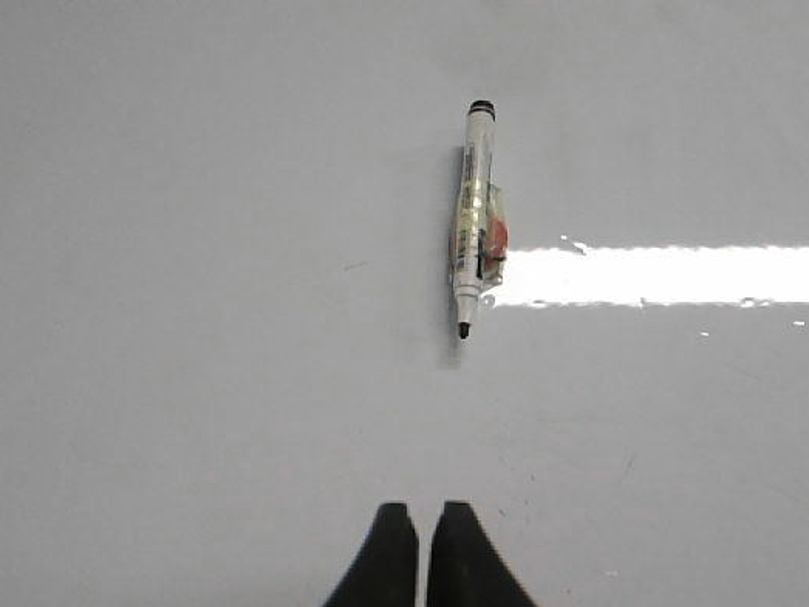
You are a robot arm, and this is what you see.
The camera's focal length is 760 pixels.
I need to line up with the uncapped marker. How far sideways (meters)? Positive means right. Answer: 0.03
Is the separation between the whiteboard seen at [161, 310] and the tool tip below 0.2 metres? Answer: No.
What's the along-axis gap between the gripper tips and the uncapped marker (meters)? Answer: 0.29
